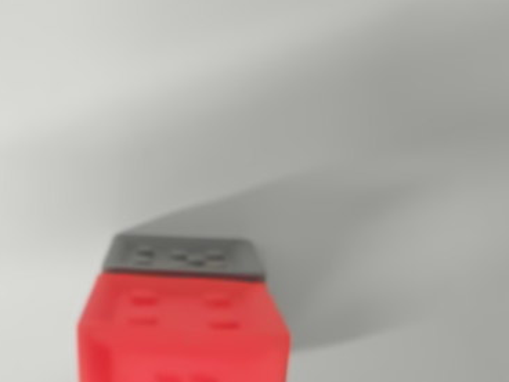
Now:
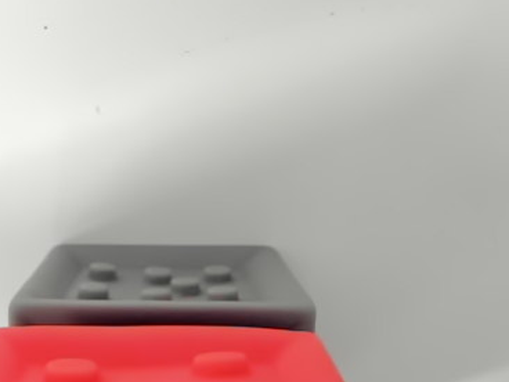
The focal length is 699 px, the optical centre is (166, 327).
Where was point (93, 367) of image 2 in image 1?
[153, 295]
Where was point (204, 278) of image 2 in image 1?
[206, 257]
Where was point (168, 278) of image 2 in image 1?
[185, 256]
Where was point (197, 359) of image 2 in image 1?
[204, 294]
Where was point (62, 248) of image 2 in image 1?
[121, 237]
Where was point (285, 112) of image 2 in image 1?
[259, 158]
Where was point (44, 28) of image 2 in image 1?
[116, 103]
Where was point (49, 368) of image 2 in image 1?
[132, 294]
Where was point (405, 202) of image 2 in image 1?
[331, 215]
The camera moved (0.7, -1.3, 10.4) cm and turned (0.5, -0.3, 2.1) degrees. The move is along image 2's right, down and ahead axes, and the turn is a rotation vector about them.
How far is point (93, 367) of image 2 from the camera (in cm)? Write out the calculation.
Same point in image 1: (153, 295)
Lens distortion: small
Corrected for the turn = (153, 295) rotated by (-0.5, 0.3, -2.1) degrees = (156, 302)
Shift in y = 302 − 367 = -65 px
Pixels from centre = 302 − 327 = -25 px
Depth = (focal length × move down − pixels from centre × move ahead) / shift = (699 × (-1.3) − (-25) × 10.4) / (-65) = (-908.7 − (-260)) / (-65) = -648.7 / (-65) = 10.0 cm
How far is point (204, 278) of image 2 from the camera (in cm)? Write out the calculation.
Same point in image 1: (206, 257)
Lens distortion: small
Corrected for the turn = (206, 257) rotated by (-0.5, 0.3, -2.1) degrees = (207, 262)
Shift in y = 262 − 278 = -16 px
Pixels from centre = 262 − 327 = -65 px
Depth = (focal length × move down − pixels from centre × move ahead) / shift = (699 × (-1.3) − (-65) × 10.4) / (-16) = (-908.7 − (-676)) / (-16) = -232.7 / (-16) = 14.5 cm
